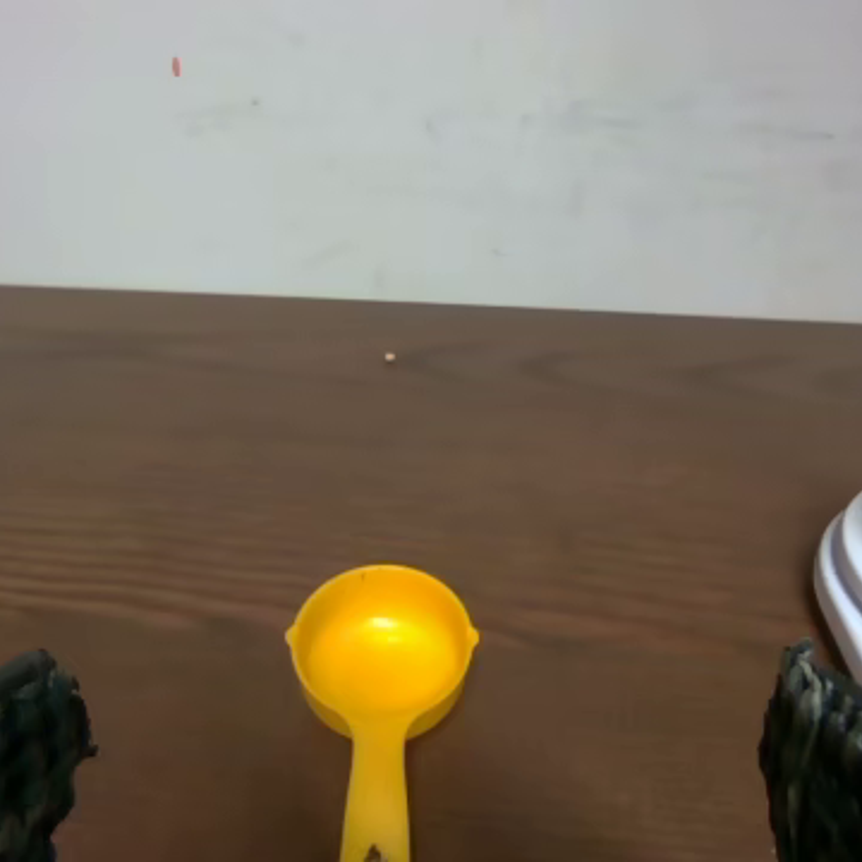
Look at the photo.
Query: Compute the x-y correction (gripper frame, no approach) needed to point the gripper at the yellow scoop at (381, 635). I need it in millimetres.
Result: The gripper should go 19 mm left and 130 mm down.
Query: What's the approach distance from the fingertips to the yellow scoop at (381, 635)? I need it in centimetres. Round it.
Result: 16 cm along the approach axis.
